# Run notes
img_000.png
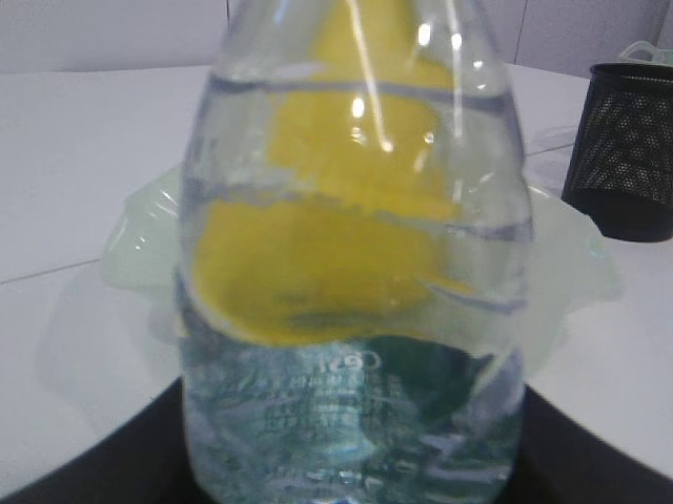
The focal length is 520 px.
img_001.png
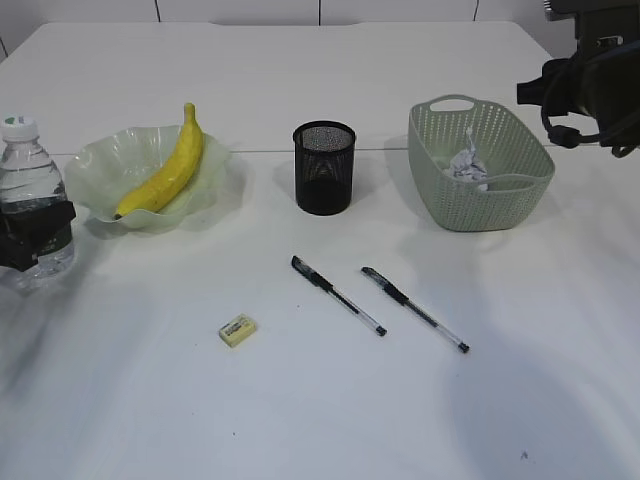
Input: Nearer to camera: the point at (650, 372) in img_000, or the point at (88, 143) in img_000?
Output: The point at (650, 372) in img_000
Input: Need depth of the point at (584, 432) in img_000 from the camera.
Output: 8.0 centimeters
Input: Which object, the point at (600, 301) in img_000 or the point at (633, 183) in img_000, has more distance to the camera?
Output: The point at (633, 183) in img_000
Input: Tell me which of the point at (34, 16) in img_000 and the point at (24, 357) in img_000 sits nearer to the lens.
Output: The point at (24, 357) in img_000
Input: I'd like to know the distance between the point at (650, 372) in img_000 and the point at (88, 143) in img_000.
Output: 45.7 centimeters
